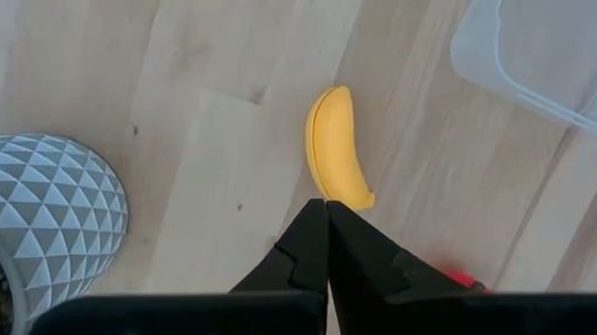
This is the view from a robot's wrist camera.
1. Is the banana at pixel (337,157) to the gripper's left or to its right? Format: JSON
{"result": "right"}
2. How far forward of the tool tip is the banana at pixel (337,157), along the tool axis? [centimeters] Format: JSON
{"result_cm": 15.0}
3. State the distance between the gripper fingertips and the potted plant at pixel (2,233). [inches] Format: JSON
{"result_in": 6.4}
